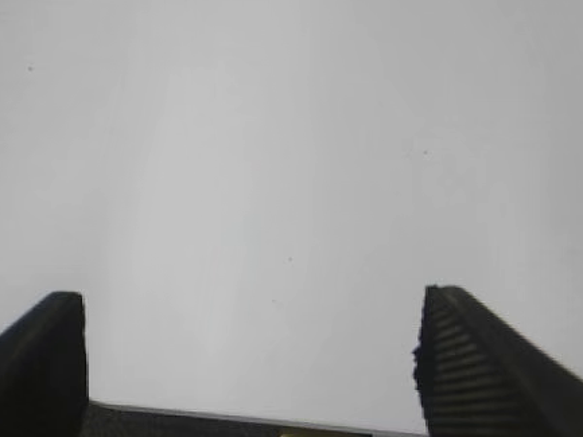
Looking through the camera, point 151,84 is about 39 centimetres away.
In the depth comparison of point 103,327 and point 523,143, the closer one is point 103,327.
The real-world distance between point 103,327 and point 90,32 is approximately 18 centimetres.
Point 544,10 appears at a camera distance of 44 centimetres.
Going straight from point 457,94 to point 523,143 covers 5 centimetres.
Along the camera's viewing axis, point 271,97 is 39 centimetres out.
